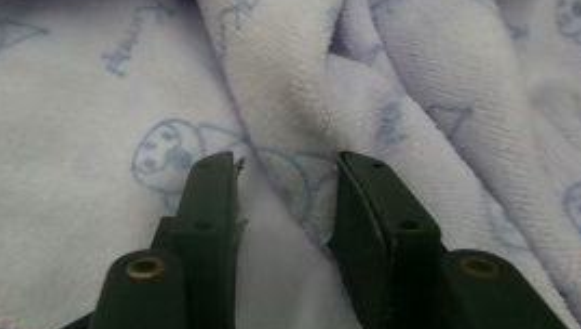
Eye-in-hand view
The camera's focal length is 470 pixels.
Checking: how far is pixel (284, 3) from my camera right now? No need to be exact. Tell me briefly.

Pixel (284, 3) is at a depth of 5in.

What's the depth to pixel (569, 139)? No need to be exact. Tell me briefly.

The estimated depth of pixel (569, 139) from the camera is 6in.

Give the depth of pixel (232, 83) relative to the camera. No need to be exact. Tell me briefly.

Pixel (232, 83) appears at a camera distance of 5in.

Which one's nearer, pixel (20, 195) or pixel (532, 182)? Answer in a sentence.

Between pixel (20, 195) and pixel (532, 182), the one more in the foreground is pixel (20, 195).

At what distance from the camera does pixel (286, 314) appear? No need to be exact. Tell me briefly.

In this image, the depth of pixel (286, 314) is roughly 4in.

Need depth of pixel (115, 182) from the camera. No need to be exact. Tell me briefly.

The photo places pixel (115, 182) at a depth of 4in.

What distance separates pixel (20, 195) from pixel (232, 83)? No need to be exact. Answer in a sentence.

The actual distance between pixel (20, 195) and pixel (232, 83) is close to 2in.

